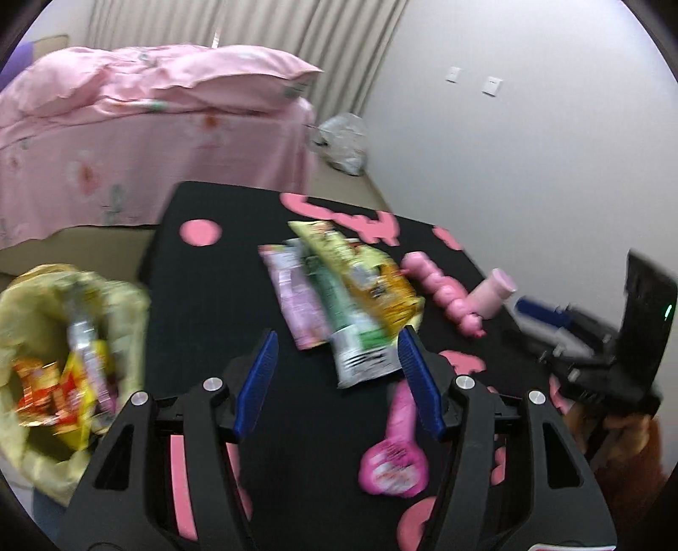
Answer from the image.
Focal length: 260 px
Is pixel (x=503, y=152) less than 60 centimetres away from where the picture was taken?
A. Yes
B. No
B
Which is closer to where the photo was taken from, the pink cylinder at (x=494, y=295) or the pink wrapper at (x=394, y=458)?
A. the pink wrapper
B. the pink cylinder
A
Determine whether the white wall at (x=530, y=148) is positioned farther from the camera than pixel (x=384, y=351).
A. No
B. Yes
B
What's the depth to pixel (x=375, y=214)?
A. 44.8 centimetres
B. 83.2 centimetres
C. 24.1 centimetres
A
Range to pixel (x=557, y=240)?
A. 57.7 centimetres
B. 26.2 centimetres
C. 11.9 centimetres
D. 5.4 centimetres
A
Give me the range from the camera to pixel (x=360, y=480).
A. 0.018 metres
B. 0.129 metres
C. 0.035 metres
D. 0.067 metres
B
